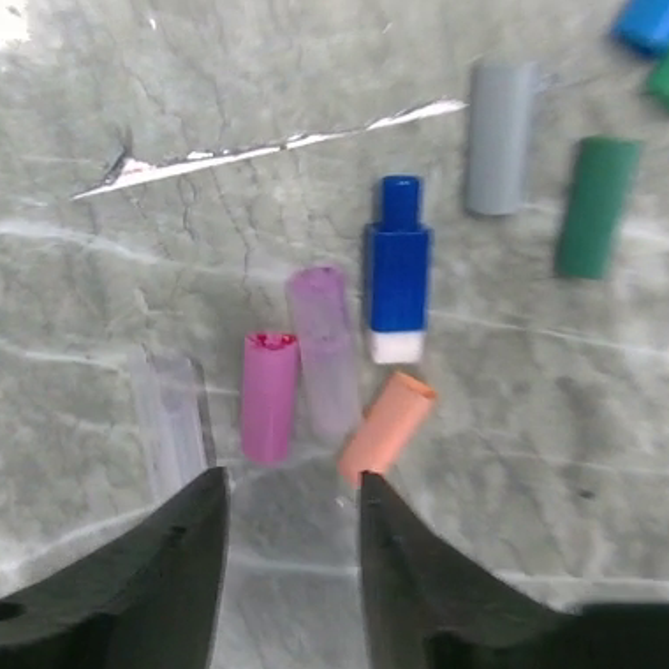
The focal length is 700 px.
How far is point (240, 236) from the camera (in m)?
0.154
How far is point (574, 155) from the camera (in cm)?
15.5
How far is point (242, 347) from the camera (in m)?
0.166
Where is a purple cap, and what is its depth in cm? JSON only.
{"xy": [272, 351], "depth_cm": 15.8}
